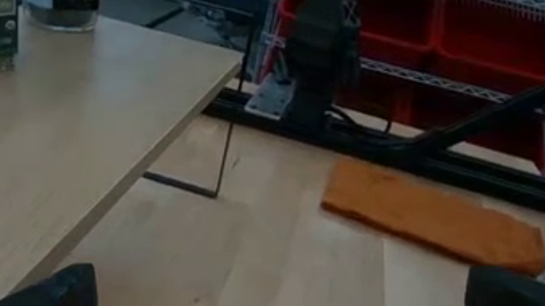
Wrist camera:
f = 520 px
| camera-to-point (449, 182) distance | 27.0 inches |
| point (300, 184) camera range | 23.5 inches |
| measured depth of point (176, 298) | 15.0 inches |
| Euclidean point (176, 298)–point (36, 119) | 7.1 inches |
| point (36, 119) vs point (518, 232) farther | point (518, 232) |
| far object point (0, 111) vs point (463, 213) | point (463, 213) |
